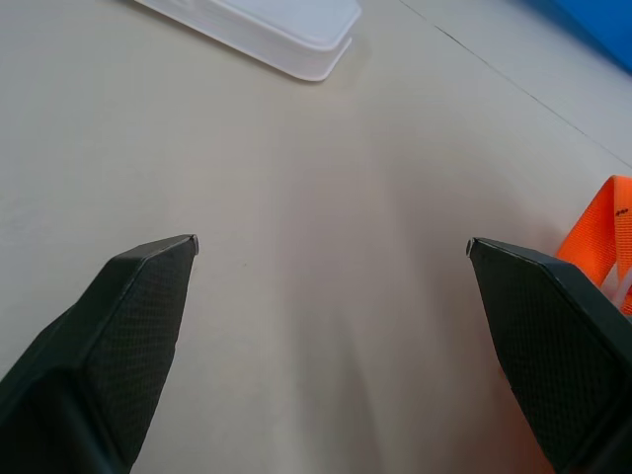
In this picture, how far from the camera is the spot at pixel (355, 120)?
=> approximately 8.4 in
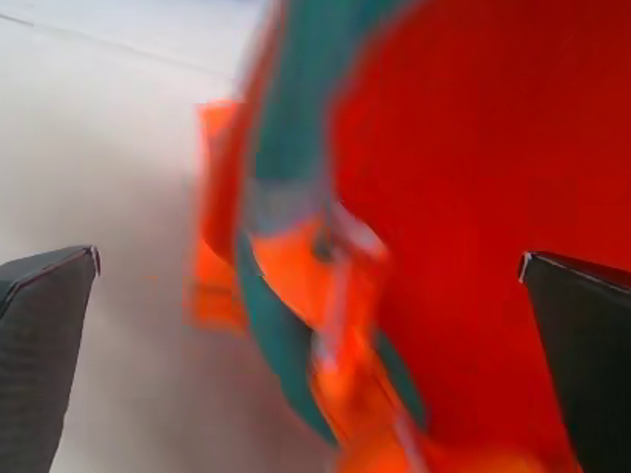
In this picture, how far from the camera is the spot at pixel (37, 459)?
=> approximately 2.8 in
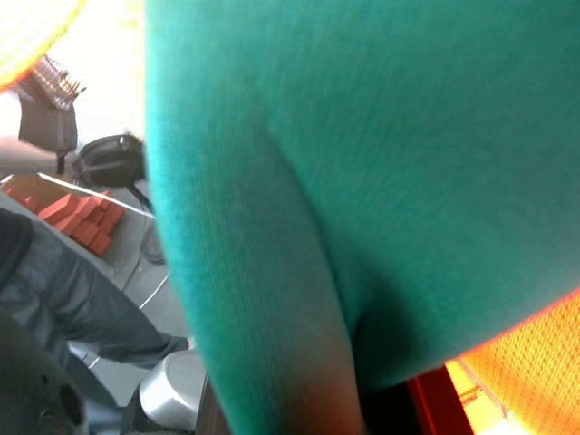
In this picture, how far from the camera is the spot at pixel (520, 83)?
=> approximately 2.1 in
